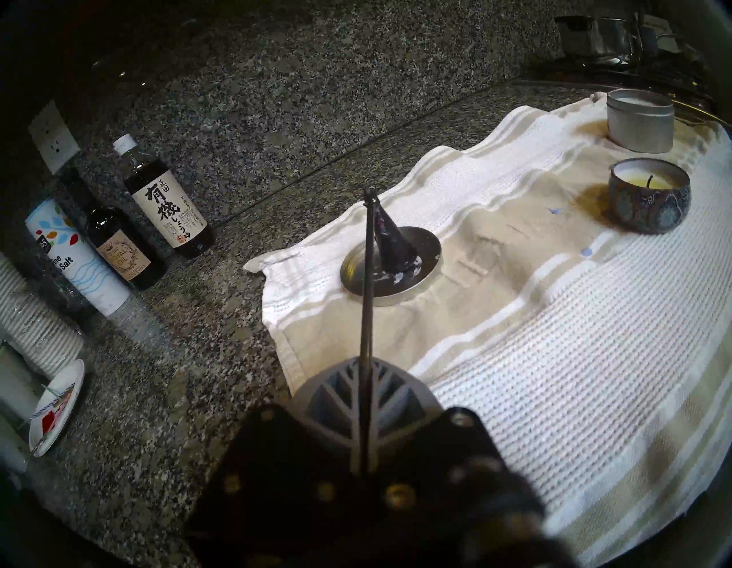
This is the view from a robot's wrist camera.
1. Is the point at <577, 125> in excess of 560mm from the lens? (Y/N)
N
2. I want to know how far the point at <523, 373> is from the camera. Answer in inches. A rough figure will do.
about 5in
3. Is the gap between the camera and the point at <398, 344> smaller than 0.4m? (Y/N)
Y
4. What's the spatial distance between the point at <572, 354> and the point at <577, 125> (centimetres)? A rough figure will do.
about 34cm
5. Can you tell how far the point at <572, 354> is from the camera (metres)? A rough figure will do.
about 0.12m
